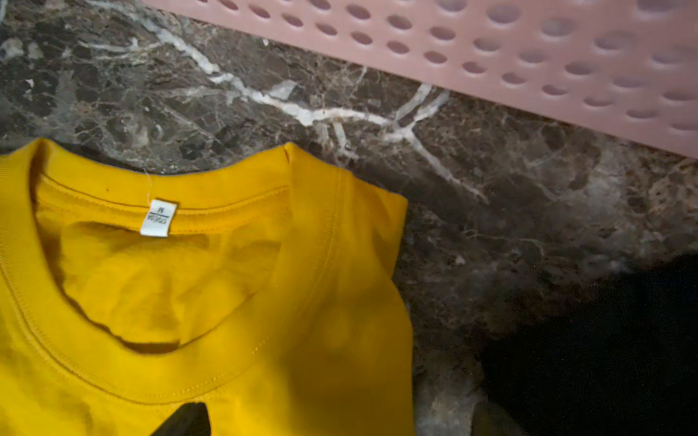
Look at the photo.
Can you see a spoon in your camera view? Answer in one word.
No
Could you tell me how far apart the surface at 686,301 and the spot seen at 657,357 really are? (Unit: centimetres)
around 2.3 centimeters
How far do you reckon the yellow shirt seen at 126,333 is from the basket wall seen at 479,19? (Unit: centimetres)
around 17.5 centimeters
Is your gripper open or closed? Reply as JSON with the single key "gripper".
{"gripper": "open"}
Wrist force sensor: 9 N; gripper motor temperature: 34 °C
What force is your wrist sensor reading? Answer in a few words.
9 N
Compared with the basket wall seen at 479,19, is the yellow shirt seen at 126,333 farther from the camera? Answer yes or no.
yes
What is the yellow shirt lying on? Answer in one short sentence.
The yellow shirt is lying on a dark marble-patterned surface.
